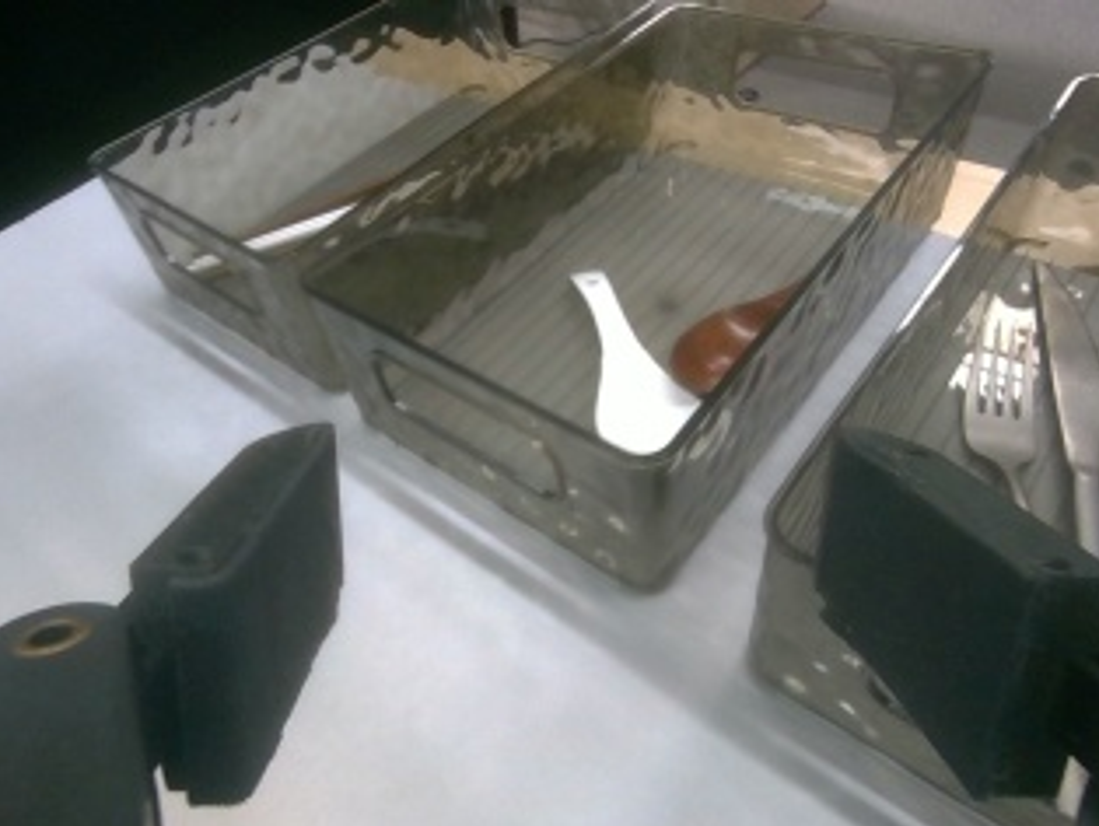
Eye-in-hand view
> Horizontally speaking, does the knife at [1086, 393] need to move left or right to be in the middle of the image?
left
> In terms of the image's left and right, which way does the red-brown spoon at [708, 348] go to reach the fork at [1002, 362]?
right
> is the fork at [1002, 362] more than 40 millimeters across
no
